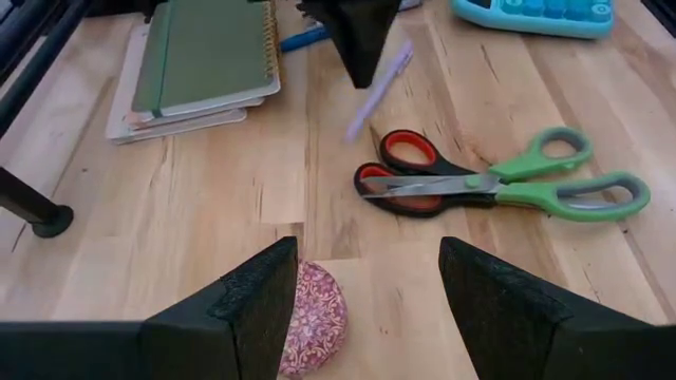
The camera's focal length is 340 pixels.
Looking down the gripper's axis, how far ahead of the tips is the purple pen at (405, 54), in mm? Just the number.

282

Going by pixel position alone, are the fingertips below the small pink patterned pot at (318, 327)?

no

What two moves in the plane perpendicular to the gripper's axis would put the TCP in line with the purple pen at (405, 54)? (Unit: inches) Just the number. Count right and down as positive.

+2.2, -2.8

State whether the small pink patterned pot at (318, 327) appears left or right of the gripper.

left

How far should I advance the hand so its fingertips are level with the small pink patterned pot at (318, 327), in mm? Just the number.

47

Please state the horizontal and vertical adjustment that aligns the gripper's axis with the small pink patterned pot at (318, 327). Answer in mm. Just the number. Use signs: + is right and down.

-22, +71

